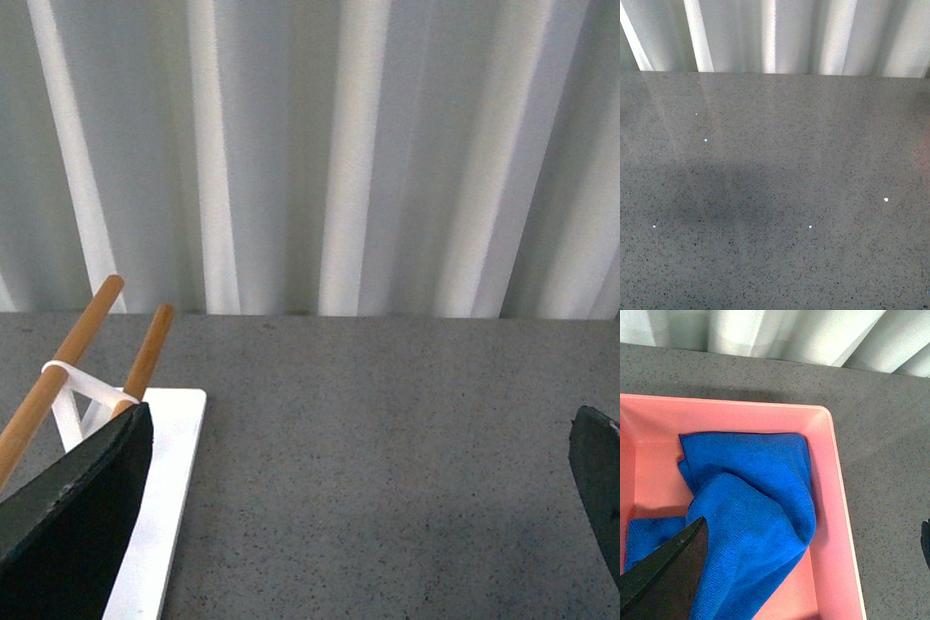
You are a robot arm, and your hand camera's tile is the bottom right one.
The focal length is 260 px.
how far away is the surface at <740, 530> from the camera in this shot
27.3 centimetres
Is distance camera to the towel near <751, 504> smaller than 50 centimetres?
yes
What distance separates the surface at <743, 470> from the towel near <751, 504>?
5.1 centimetres
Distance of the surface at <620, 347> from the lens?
38.2 centimetres
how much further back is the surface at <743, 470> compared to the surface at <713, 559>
5.7 centimetres
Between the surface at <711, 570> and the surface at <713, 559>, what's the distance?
1.1 centimetres
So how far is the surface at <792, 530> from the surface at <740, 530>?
6.3 centimetres
